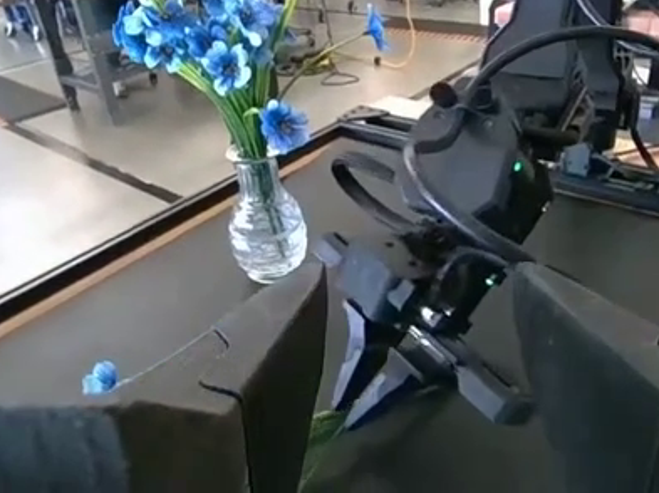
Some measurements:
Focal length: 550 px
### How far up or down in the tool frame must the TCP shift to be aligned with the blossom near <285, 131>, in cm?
2.7cm down.

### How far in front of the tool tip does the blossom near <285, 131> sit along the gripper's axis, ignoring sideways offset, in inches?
10.0in.

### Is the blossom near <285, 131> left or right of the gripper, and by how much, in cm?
7.2cm left.

